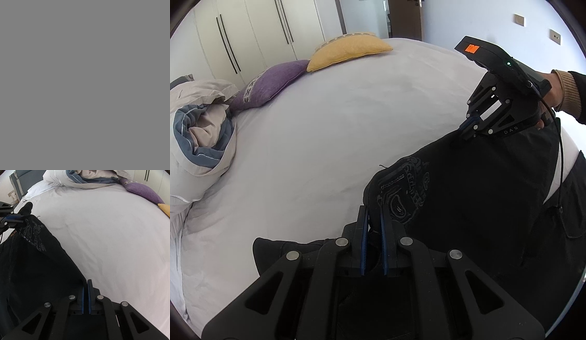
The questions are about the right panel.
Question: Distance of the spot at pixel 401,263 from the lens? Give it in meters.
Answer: 0.069 m

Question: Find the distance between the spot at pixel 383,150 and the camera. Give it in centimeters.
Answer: 27.9 cm

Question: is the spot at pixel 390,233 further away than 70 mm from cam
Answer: yes

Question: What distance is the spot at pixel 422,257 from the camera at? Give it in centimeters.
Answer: 6.7 cm

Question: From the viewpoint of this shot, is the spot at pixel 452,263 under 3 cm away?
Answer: no

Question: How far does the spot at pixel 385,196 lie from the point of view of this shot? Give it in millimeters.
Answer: 142 mm

